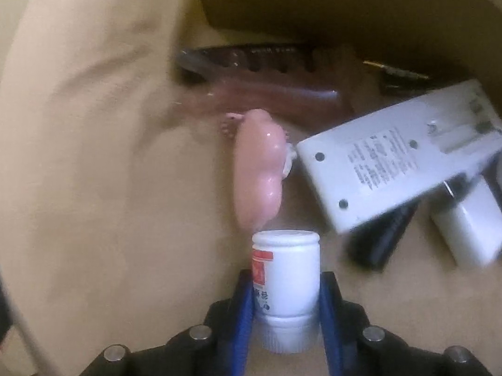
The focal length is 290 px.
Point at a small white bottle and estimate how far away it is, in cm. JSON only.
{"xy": [285, 265], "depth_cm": 9.9}
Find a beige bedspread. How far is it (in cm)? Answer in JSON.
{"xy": [117, 238], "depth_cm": 12.4}
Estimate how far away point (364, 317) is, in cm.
8.9
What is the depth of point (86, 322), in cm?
11.8
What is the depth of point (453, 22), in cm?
8.9
